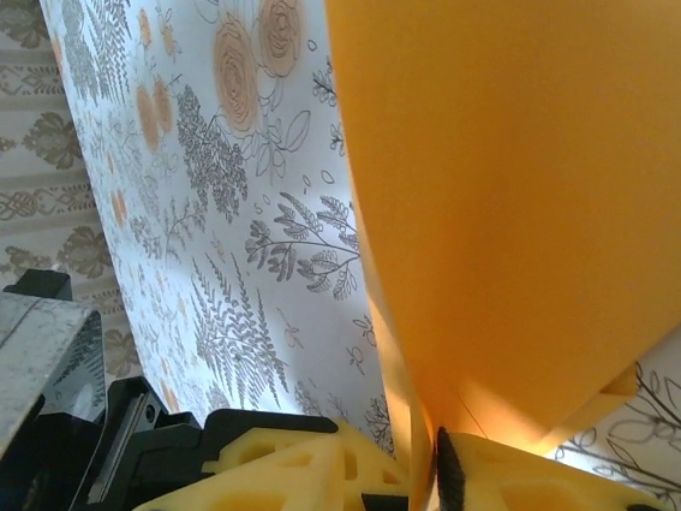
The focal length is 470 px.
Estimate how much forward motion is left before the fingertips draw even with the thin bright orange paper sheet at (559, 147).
That'd be 0.4 inches.
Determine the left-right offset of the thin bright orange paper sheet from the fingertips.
That's 1.1 inches to the right.
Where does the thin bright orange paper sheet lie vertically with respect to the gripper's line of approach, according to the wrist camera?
That's 2.3 inches up, gripper frame.
